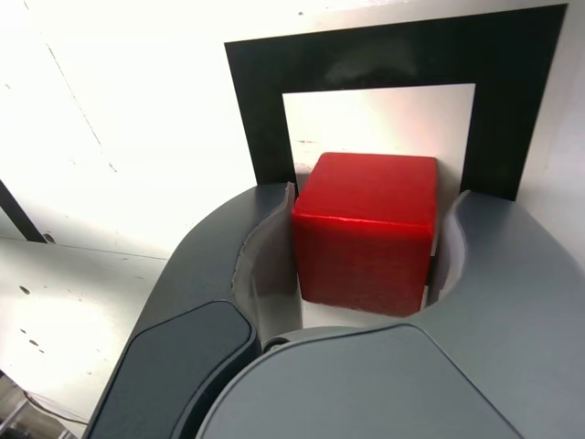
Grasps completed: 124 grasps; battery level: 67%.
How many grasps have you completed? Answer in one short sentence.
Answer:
I have completed 124 grasps.
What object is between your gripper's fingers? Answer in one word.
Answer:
Cube
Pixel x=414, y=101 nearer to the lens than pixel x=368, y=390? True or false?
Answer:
false
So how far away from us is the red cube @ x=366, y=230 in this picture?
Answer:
9.9 centimeters
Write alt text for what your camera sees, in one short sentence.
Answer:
A red cube sits between dark gripper fingers on a white surface, in front of a black square outline.
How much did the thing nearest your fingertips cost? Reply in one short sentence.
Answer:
I can't tell its price from a photo.
